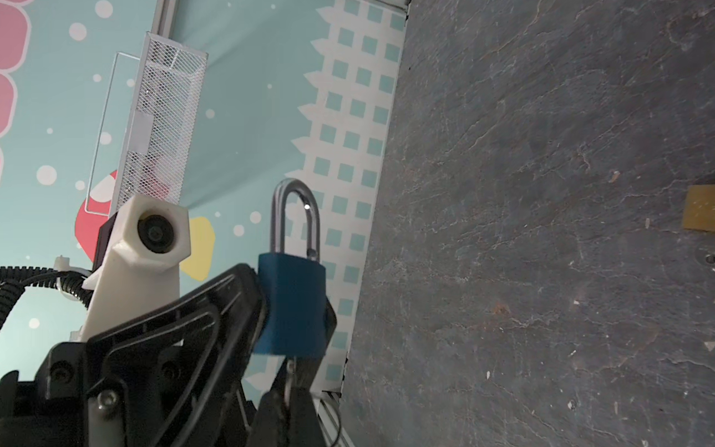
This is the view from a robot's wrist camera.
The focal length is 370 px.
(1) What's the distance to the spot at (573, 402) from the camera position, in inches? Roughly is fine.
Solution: 12 inches
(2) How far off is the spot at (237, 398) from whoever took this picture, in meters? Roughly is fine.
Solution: 0.14 meters
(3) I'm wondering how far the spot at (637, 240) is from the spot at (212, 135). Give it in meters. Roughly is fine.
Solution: 0.58 meters
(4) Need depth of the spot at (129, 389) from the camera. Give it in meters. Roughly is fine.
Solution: 0.11 meters
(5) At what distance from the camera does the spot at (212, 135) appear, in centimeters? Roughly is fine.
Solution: 63 centimeters
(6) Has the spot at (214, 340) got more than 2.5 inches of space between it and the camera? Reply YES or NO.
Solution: YES
